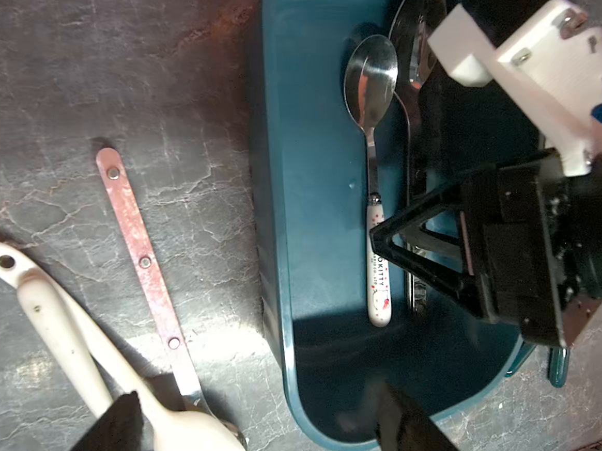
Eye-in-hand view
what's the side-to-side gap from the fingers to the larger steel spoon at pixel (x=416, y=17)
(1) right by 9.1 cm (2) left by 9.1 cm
(1)

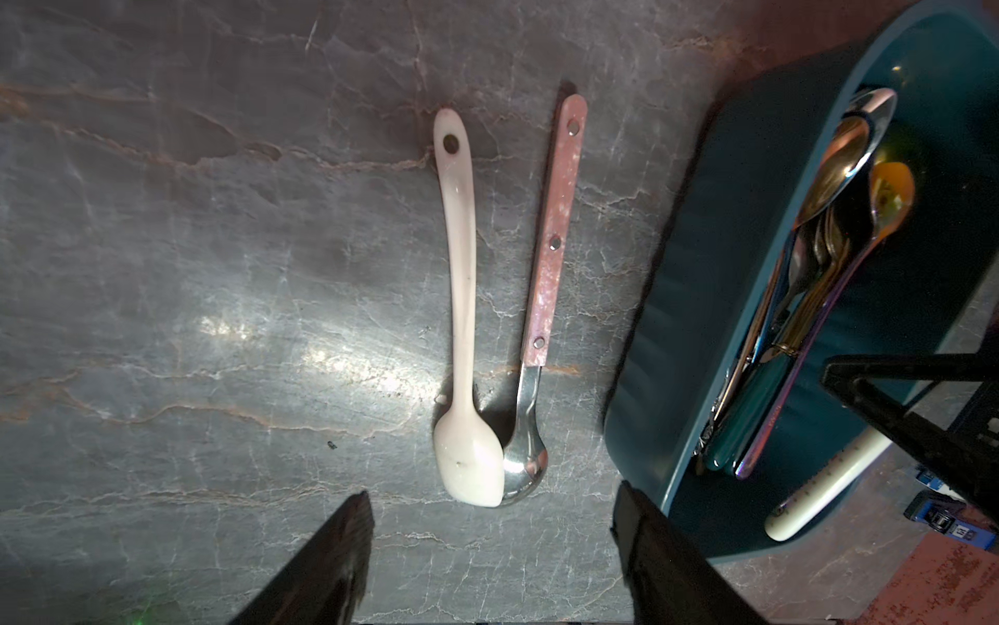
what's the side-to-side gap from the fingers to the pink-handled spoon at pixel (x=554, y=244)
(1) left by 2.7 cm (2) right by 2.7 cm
(2)

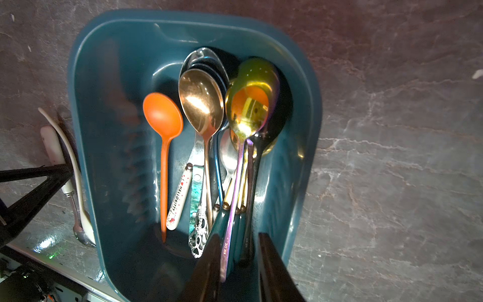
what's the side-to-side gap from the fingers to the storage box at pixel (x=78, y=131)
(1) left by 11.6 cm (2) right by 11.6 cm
(1)

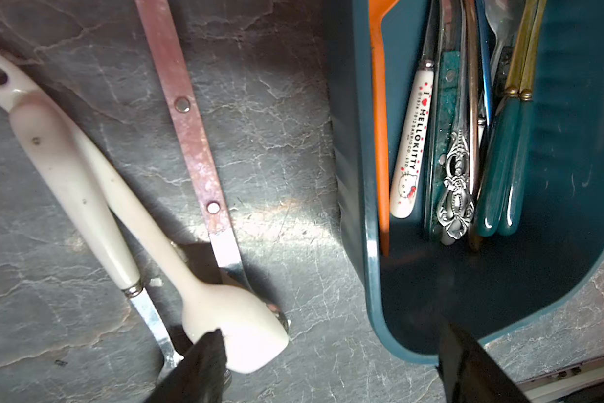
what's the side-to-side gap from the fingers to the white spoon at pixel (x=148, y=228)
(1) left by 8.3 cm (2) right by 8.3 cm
(1)

